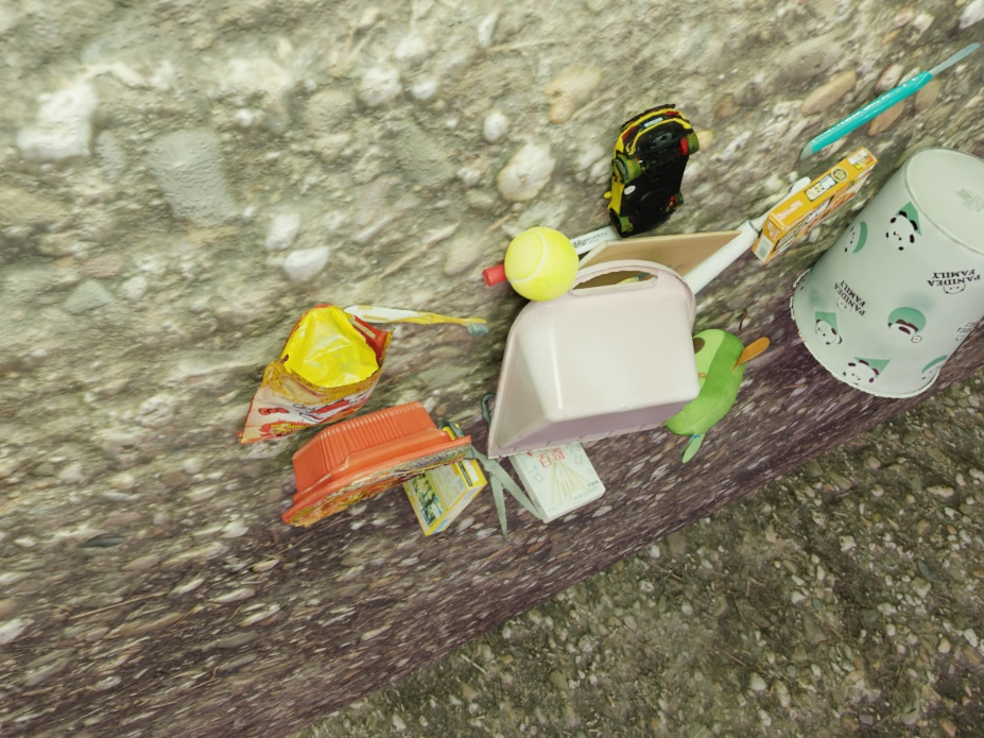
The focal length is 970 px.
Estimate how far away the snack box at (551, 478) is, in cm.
122.3
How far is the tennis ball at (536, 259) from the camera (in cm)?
85.8
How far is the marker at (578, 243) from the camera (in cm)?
91.1
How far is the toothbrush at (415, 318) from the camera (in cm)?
89.4
